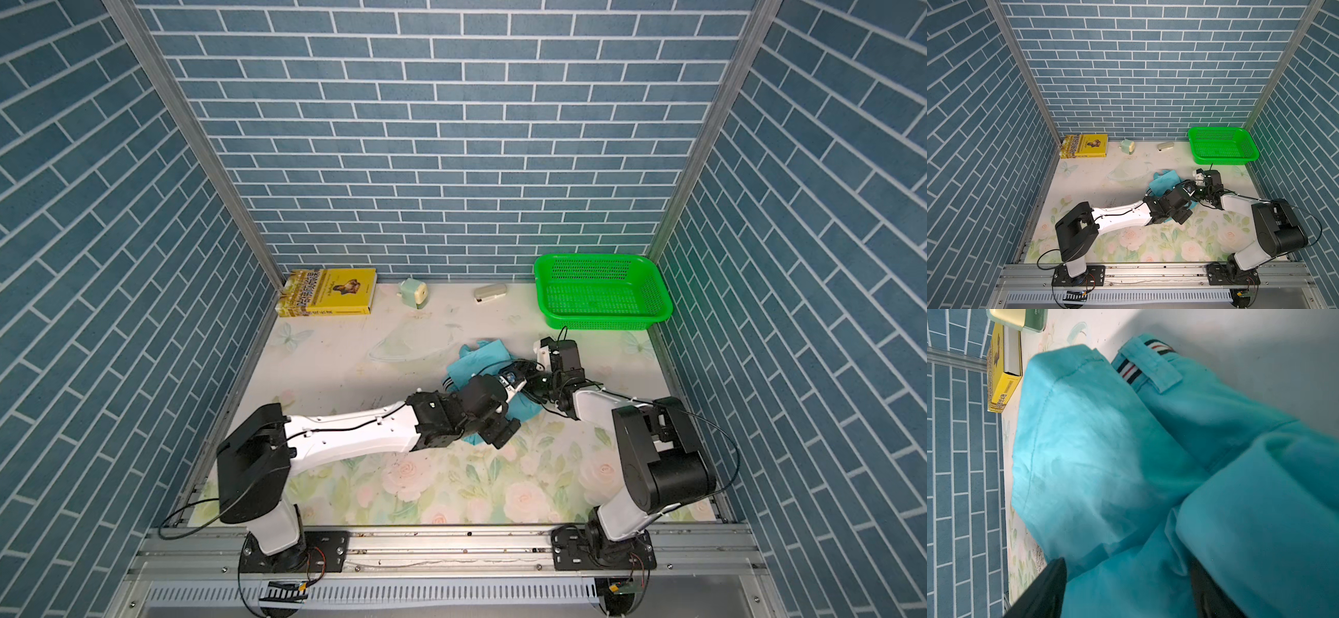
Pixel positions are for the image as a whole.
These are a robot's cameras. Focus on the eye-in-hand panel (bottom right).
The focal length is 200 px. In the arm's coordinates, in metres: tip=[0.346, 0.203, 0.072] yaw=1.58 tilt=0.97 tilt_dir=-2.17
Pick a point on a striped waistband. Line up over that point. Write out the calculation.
Striped waistband: at (1131, 372)
Spot straight below the gripper: (1193, 532)
Gap right in the picture ≈ -0.015 m
Gap up in the picture ≈ 0.095 m
Picture right, in the arm's axes = (cos(yaw), sin(yaw)) = (cos(1.58), sin(1.58)) = (-0.009, 1.000)
Picture up, in the arm's axes = (-sin(yaw), cos(yaw)) = (-1.000, -0.009)
Move = gap right × picture right + gap up × picture up = -0.015 × (-0.009, 1.000) + 0.095 × (-1.000, -0.009) = (-0.095, -0.016) m
Goal = tip + move = (0.346, 0.203) + (-0.095, -0.016) = (0.251, 0.187) m
Distance to move = √((-0.095)² + (-0.016)²) = 0.096 m
Lined up before the move (within 0.02 m)? 0.096 ≥ 0.02, so no
